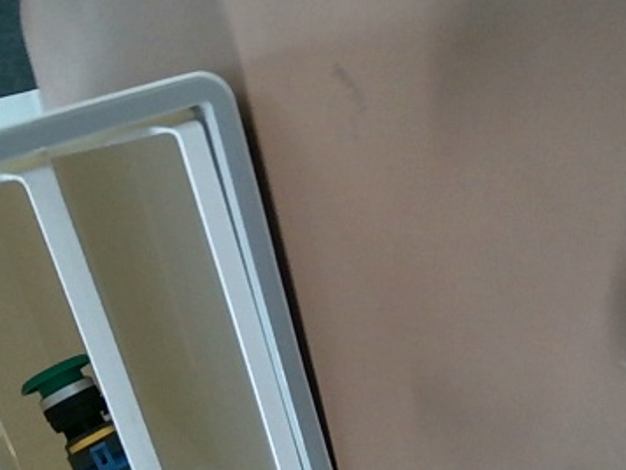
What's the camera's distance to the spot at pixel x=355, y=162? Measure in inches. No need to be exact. Close to 9 in.
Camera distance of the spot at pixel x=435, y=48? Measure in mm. It's roughly 191 mm from the lens.
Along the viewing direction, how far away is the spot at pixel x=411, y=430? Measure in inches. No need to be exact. I'd say 11 in.
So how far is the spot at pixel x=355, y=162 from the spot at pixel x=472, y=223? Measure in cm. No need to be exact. Around 6 cm, point to point.
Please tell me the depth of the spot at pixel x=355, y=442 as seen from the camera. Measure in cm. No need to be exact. Looks like 31 cm.
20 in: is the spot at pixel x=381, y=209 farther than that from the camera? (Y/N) N
